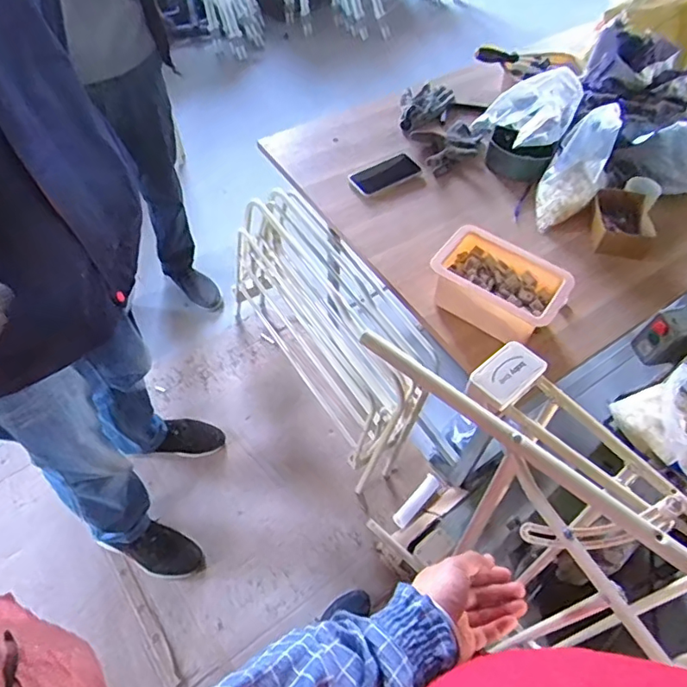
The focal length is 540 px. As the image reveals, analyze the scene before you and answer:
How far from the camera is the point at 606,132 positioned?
1005mm

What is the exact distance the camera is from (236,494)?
4.778 feet

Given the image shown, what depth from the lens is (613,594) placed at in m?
0.468

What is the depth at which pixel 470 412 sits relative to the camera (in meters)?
0.554

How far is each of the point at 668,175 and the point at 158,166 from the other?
1145 millimetres

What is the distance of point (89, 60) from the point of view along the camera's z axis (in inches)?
41.43

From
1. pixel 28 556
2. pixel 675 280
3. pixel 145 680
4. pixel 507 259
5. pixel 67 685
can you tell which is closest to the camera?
pixel 67 685

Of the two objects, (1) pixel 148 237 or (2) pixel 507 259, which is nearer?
(2) pixel 507 259

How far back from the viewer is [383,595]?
1.317 metres

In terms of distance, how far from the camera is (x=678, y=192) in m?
1.107

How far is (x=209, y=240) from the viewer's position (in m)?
1.772

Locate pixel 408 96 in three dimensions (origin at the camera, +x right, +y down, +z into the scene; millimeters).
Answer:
(153, -579, 1260)

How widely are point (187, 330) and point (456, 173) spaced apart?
3.291 ft

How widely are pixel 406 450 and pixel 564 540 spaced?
3.536 feet

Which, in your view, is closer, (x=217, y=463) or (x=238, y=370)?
(x=217, y=463)

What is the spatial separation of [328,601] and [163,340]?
0.913 m

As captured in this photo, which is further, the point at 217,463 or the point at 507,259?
the point at 217,463

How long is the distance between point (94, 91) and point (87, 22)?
12.1 centimetres

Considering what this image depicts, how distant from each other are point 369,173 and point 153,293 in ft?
3.100

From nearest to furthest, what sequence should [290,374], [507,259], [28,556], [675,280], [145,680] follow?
[507,259] → [675,280] → [145,680] → [28,556] → [290,374]

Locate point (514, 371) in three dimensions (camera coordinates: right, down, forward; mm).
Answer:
(193, 32, 606)

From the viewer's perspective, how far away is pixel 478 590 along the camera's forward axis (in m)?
0.537

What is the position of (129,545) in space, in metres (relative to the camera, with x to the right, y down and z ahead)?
(-0.515, 0.486, 1.297)
